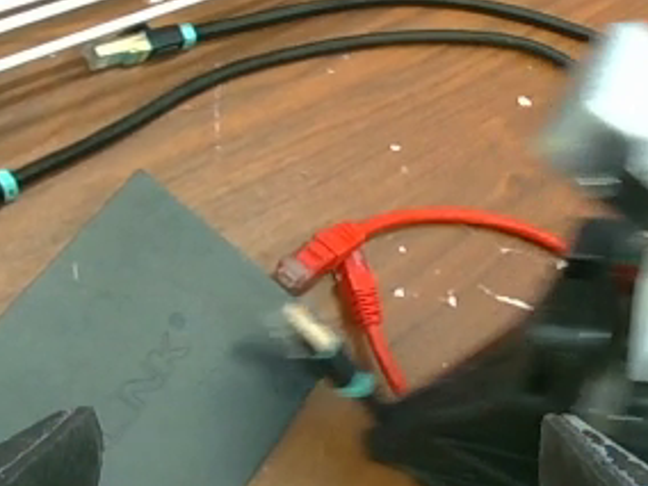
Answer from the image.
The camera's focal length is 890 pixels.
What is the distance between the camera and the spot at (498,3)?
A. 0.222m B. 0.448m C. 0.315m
B. 0.448m
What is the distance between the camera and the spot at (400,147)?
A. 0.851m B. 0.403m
B. 0.403m
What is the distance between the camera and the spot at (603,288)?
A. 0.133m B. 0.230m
B. 0.230m
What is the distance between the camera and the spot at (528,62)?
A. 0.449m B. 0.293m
A. 0.449m
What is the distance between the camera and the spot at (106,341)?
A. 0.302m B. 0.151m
A. 0.302m
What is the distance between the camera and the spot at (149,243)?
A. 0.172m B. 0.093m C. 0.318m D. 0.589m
C. 0.318m
